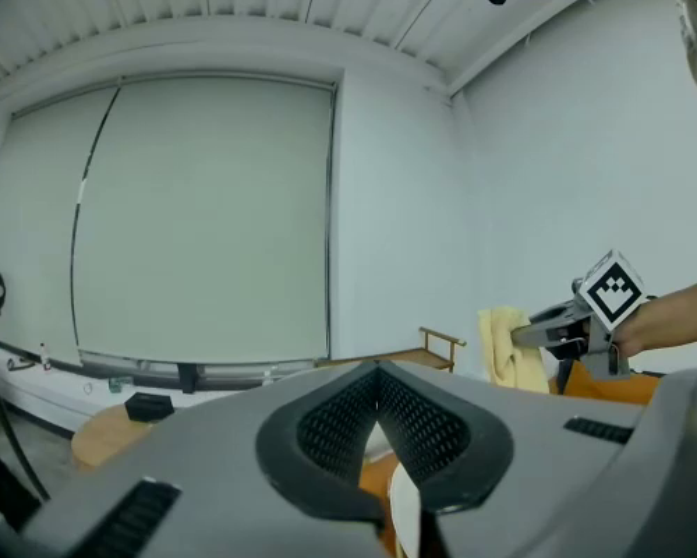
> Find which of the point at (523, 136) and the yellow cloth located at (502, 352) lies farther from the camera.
the point at (523, 136)
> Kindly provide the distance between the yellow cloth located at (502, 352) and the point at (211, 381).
162.8 centimetres
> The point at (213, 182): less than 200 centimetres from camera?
yes
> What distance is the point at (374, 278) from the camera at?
119.7 centimetres
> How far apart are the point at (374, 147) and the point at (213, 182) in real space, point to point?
102.7 centimetres
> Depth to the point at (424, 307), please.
129.3 centimetres
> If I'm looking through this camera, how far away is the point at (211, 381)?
125.6 centimetres
